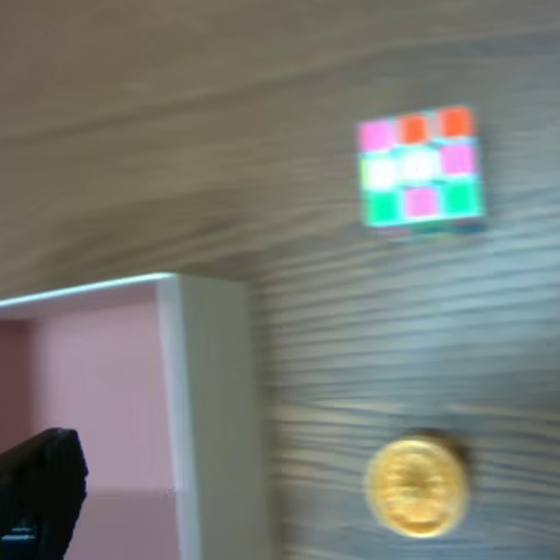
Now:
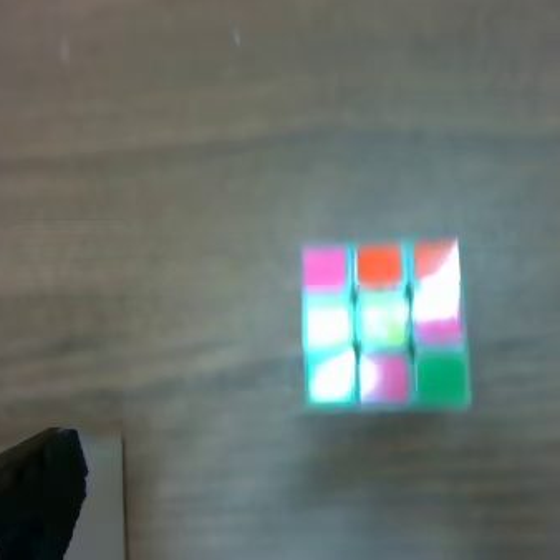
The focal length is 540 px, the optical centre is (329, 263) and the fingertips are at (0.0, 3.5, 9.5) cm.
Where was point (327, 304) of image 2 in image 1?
[379, 159]
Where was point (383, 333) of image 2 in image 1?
[417, 174]
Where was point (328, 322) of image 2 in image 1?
[379, 172]
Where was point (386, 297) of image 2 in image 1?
[420, 150]
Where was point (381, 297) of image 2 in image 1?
[416, 150]
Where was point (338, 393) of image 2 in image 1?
[389, 217]
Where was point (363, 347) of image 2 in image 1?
[404, 185]
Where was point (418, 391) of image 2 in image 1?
[443, 210]
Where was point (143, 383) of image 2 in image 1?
[264, 246]
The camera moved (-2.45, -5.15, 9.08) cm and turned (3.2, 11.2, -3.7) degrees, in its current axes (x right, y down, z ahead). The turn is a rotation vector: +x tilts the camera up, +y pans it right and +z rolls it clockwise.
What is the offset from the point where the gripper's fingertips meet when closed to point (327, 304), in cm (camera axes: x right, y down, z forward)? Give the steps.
Same point in image 1: (379, 159)
Lens distortion: small
Without the rotation = (379, 159) rotated by (-3.2, -11.2, 3.7) degrees = (279, 190)
Shift in y = 190 − 304 = -114 px
Pixels from centre = 190 − 263 = -73 px
Depth = (focal length × move down − pixels from centre × move ahead) ÷ shift = (540 × (-5.15) − (-73) × 9.08) ÷ (-114) = (-2781 − (-662.84)) ÷ (-114) = -2118.16 ÷ (-114) = 18.6 cm
Right of the camera = (x − centre x) × depth ÷ focal length = (327 − 329) × 18.6 ÷ 540 = -0.1 cm
Down from the camera = (y − centre y) × depth ÷ focal length = (304 − 263) × 18.6 ÷ 540 = 1.4 cm
From the fingertips = (right, down, depth) − fingertips = (-0.1, 1.4, 18.6) − (0.0, 3.5, 9.5) = (-0.1, -2.1, 9.1) cm
If I closed now, would that point be between the fingertips? no
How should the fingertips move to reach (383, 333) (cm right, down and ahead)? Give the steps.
Same point in image 1: (417, 174)
Lens distortion: small
Without the rotation = (417, 174) rotated by (-3.2, -11.2, 3.7) degrees = (315, 208)
Shift in y = 208 − 333 = -125 px
Pixels from centre = 208 − 263 = -55 px
Depth = (focal length × move down − pixels from centre × move ahead) ÷ shift = (540 × (-5.15) − (-55) × 9.08) ÷ (-125) = (-2781 − (-499.4)) ÷ (-125) = -2281.6 ÷ (-125) = 18.3 cm
Right of the camera = (x − centre x) × depth ÷ focal length = (383 − 329) × 18.3 ÷ 540 = 1.8 cm
Down from the camera = (y − centre y) × depth ÷ focal length = (333 − 263) × 18.3 ÷ 540 = 2.4 cm
From the fingertips = (right, down, depth) − fingertips = (1.8, 2.4, 18.3) − (0.0, 3.5, 9.5) = (1.8, -1.1, 8.8) cm
If I closed now, would that point be between the fingertips? no
